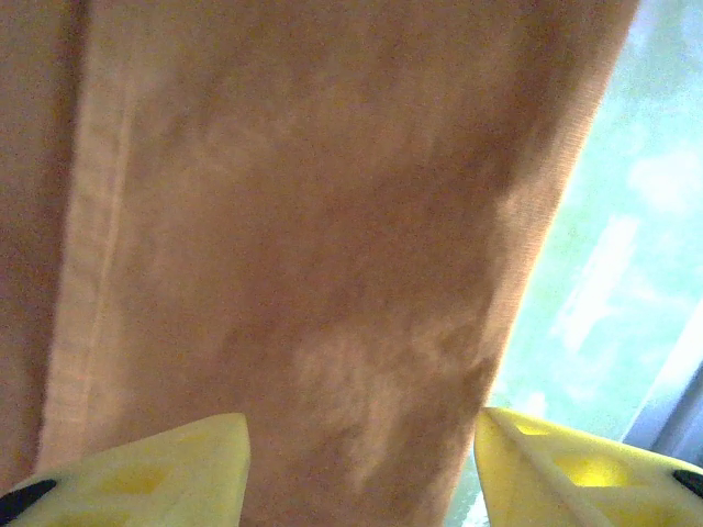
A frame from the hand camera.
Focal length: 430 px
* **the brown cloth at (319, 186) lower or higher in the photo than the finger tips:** higher
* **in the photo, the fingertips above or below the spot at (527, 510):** above
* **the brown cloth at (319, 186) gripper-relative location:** left 1.5 cm, up 3.3 cm, forward 8.2 cm
